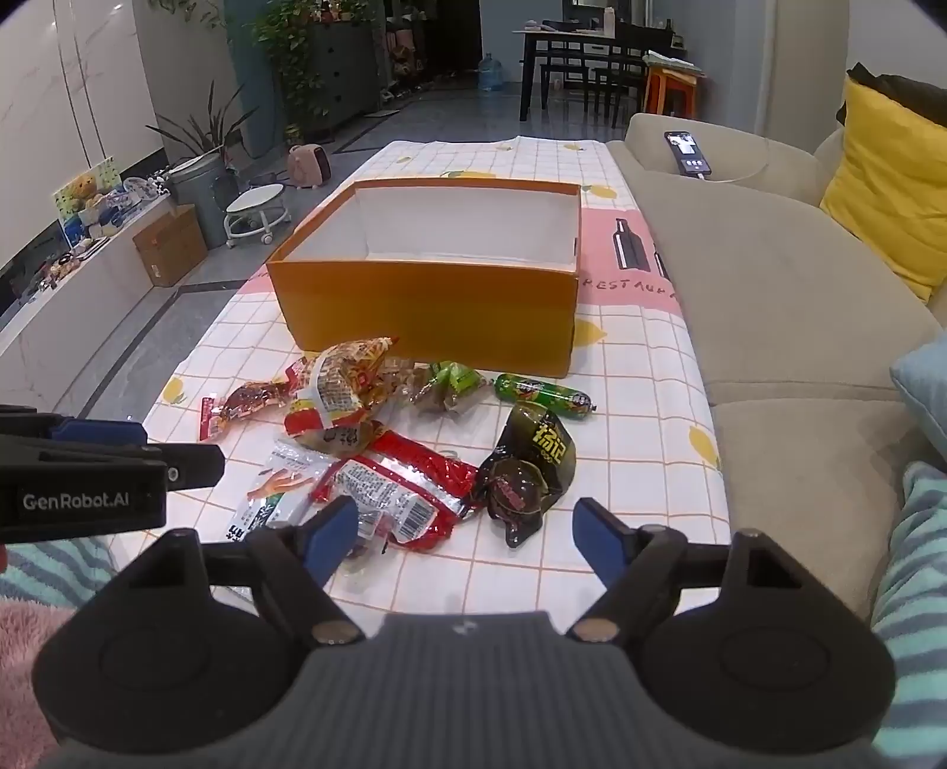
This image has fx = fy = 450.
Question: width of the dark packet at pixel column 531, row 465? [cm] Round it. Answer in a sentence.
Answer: The physical width of the dark packet at pixel column 531, row 465 comes out to 6 cm.

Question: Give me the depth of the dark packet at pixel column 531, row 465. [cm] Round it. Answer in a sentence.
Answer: The dark packet at pixel column 531, row 465 is at a depth of 32 cm.

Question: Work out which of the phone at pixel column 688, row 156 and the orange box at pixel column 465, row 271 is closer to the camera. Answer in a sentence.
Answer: Of the phone at pixel column 688, row 156 and the orange box at pixel column 465, row 271, the lower depth value goes to the orange box.

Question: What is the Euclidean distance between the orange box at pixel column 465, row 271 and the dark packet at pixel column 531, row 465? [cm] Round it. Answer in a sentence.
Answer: The distance separating the orange box at pixel column 465, row 271 and the dark packet at pixel column 531, row 465 is roughly 16 cm.

